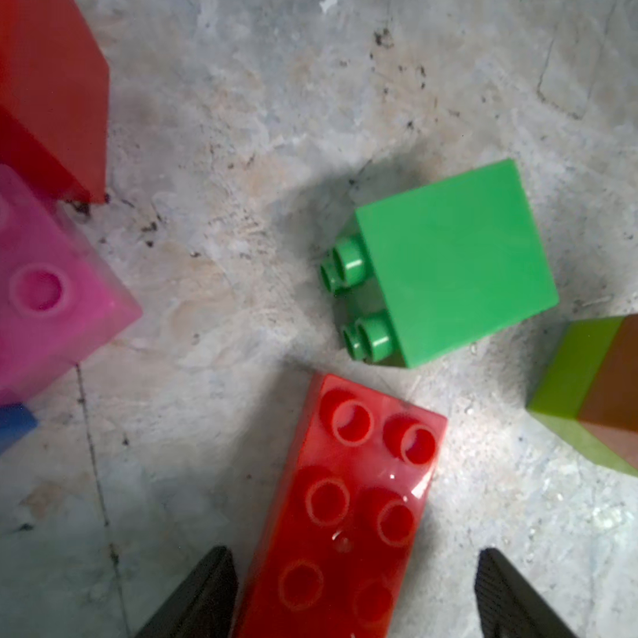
Within 0.9 centimetres, is the end effector aimed at the long red lego located at <353, 487>?
Answer:
No.
Determine if the green brick located at <434, 270> is positioned left of the end effector.
Answer:
No.
For the gripper to line up with the green brick located at <434, 270>, what vertical move in the tool frame is needed in centimetres?
Answer:
6.4 centimetres up.
how far in front of the tool tip is the green brick located at <434, 270>, along the approach
Use centimetres.
Answer:
1.4 centimetres.
